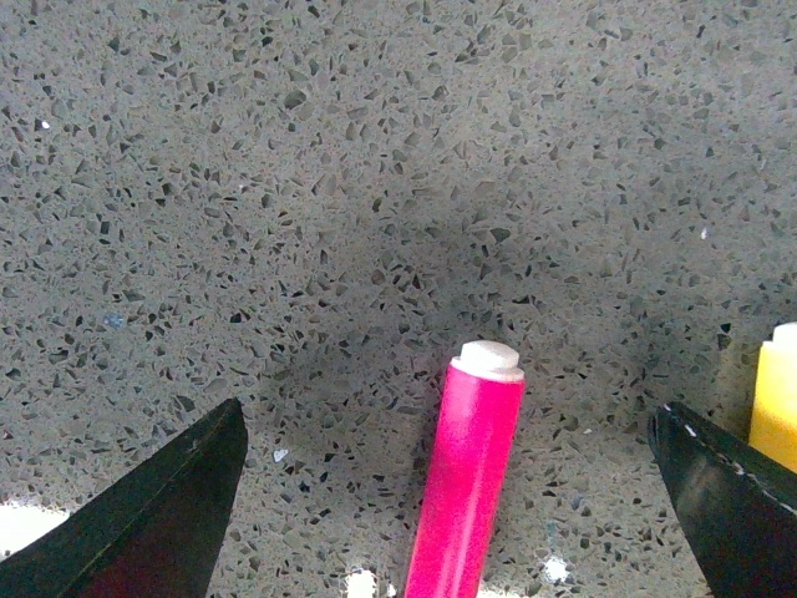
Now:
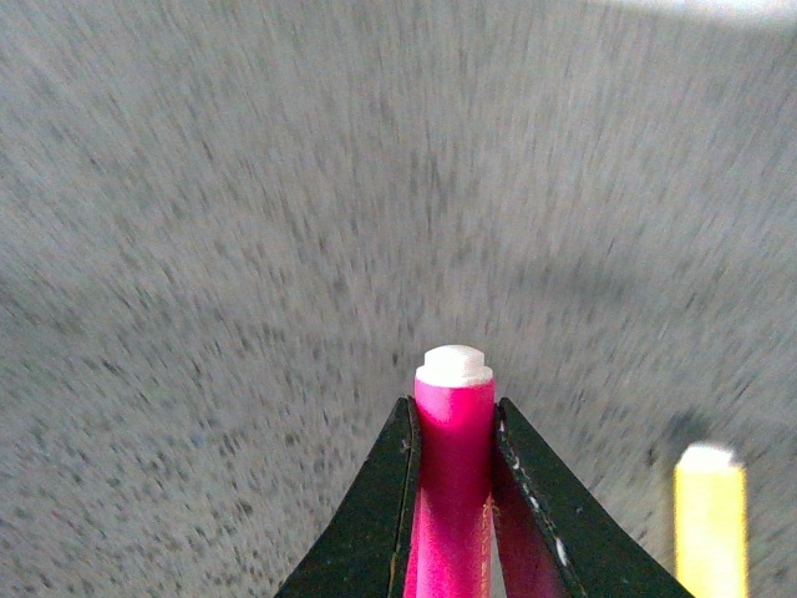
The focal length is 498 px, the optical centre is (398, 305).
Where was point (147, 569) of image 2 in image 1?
out of view
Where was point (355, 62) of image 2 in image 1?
out of view
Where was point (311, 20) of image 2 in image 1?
out of view
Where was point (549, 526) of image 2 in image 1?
on the gripper
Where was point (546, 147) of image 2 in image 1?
out of view
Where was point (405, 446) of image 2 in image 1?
on the gripper
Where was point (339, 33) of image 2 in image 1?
out of view
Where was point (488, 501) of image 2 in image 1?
on the gripper
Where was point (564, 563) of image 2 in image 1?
on the gripper
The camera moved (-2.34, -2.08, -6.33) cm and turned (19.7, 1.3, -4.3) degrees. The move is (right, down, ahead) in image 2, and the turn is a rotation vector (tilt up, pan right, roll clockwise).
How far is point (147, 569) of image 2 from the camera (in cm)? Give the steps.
Match in image 1: out of view, so can't triangulate
Estimated depth ≈ 15.6 cm
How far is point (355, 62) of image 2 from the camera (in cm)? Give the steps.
Match in image 1: out of view, so can't triangulate
Estimated depth ≈ 21.1 cm
